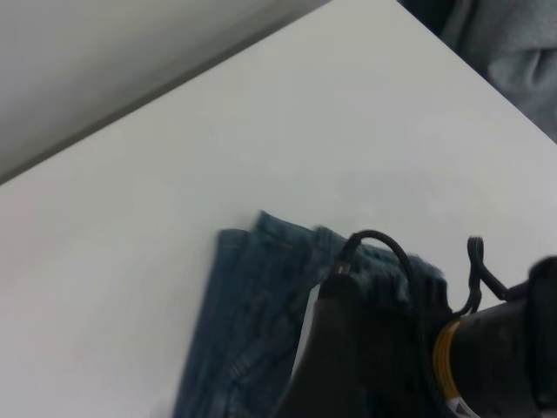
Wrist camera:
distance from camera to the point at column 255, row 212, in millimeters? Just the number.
486

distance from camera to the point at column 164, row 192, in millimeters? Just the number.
474

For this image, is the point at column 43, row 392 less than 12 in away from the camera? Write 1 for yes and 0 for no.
0

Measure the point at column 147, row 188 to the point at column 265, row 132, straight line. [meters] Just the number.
0.136

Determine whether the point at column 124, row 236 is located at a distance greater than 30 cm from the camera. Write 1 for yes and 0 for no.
1

